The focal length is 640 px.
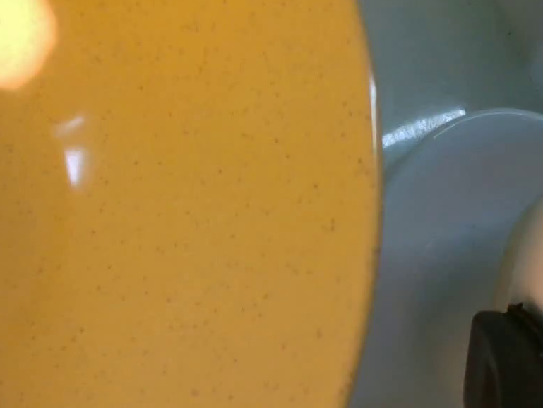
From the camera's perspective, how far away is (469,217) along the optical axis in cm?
20.5

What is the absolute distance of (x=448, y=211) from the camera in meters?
0.205

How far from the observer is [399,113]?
28.2 cm

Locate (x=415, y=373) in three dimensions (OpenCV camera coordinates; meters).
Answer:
(0.046, 0.054, 0.202)

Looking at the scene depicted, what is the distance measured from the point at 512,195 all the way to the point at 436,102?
0.293 ft

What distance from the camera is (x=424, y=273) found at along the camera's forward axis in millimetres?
204

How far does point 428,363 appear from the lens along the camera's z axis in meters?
0.203

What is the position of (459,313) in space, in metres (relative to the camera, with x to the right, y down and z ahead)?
(0.061, 0.036, 0.207)

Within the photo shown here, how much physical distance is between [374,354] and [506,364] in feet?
0.333

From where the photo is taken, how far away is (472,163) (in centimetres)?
20.7

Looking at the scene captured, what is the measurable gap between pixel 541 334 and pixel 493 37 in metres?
0.216

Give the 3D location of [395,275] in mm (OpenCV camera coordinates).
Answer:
(39, 23, 202)

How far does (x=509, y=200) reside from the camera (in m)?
0.206

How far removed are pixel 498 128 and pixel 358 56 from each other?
11.9 cm

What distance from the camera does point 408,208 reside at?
0.204m

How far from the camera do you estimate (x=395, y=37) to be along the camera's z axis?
29.1cm

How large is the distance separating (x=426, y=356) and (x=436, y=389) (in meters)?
0.011
